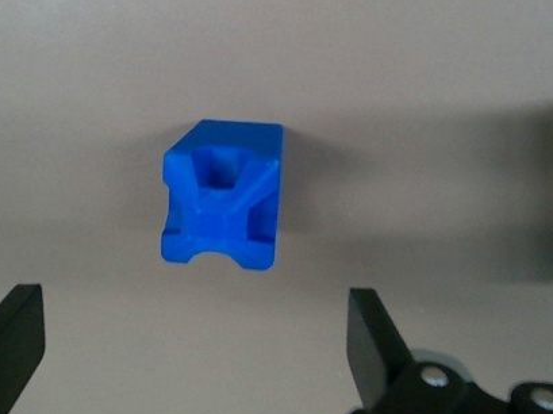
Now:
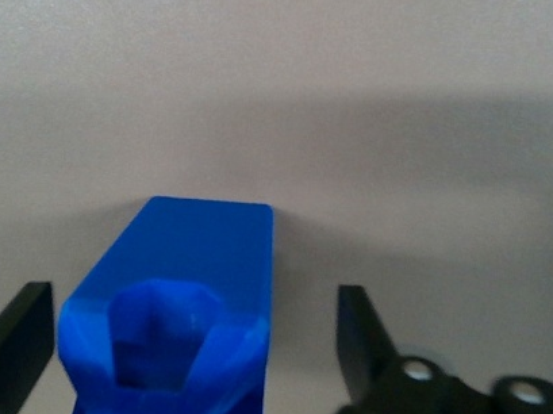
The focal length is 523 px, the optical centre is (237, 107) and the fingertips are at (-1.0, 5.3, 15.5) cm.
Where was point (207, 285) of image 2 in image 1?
[245, 148]
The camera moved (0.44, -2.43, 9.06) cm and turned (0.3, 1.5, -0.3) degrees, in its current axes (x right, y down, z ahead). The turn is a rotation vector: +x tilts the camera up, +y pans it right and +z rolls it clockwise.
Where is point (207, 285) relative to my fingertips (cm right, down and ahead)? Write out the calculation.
In image 1: (245, 148)
Lens distortion: small
With the camera's turn undone = (245, 148) rotated by (-0.3, -1.5, 0.3) degrees = (231, 151)
Parallax in y = 151 - 285 = -134 px
Pixels from centre = 151 - 107 = 44 px
Depth = (focal length * move down - pixels from centre * move ahead) / parallax = (523 * (-2.43) - 44 * 9.06) / (-134) = (-1270.89 - 398.64) / (-134) = -1669.53 / (-134) = 12.5 cm
Right of the camera = (x - centre x) * depth / focal length = (207 - 237) * 12.5 / 523 = -0.7 cm
Down from the camera = (y - centre y) * depth / focal length = (285 - 107) * 12.5 / 523 = 4.3 cm
Offset = (right, down, depth) - fingertips = (-0.7, 4.3, 12.5) - (-1.0, 5.3, 15.5) = (0.3, -1.0, -3.0) cm
Would closing now pinch that exact spot? maybe
